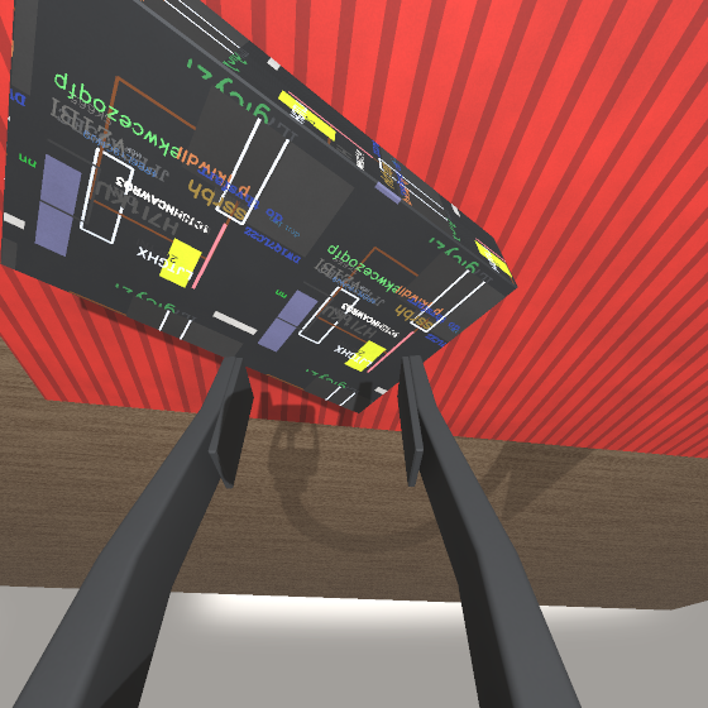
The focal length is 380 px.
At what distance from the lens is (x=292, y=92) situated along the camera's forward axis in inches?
5.76

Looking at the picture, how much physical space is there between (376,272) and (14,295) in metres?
0.240

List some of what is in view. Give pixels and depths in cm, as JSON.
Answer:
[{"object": "box", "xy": [226, 200], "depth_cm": 15.1}]

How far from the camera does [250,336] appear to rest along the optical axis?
206 mm

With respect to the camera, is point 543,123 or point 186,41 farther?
point 543,123

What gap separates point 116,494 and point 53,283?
2.427 m

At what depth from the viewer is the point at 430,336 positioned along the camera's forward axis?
20.6 centimetres

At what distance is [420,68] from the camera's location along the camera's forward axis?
6.29 inches

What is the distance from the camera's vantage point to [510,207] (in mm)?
203

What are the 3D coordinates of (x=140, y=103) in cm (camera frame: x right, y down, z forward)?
(-7.1, -8.4, 12.7)

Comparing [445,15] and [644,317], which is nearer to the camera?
[445,15]

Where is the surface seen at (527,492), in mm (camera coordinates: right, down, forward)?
(963, 767, 2107)

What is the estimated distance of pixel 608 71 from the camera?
0.160 metres

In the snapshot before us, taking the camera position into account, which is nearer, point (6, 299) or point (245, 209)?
point (245, 209)

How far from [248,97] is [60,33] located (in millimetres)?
56

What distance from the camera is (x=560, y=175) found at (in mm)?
191

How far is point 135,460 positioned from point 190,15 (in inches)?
82.29

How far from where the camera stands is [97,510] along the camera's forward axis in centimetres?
228.7
